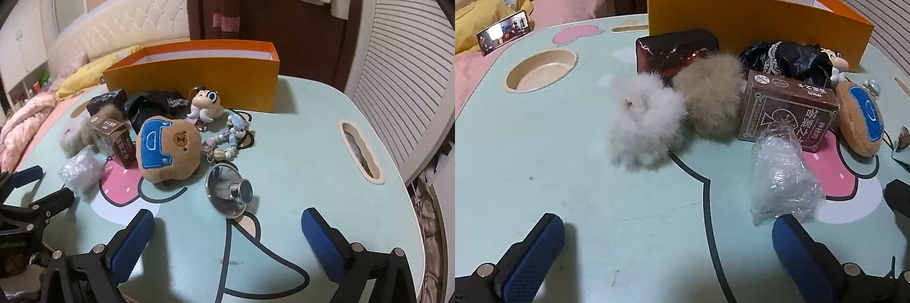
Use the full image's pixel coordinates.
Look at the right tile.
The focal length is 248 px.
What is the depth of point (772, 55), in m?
0.157
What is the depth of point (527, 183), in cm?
13.1
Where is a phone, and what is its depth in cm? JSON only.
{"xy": [505, 32], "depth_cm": 50.9}
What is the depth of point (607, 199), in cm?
12.6
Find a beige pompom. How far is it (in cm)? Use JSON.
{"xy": [714, 102], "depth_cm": 13.5}
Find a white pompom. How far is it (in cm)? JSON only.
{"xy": [642, 126], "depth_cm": 12.7}
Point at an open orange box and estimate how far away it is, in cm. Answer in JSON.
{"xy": [753, 9], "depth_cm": 17.2}
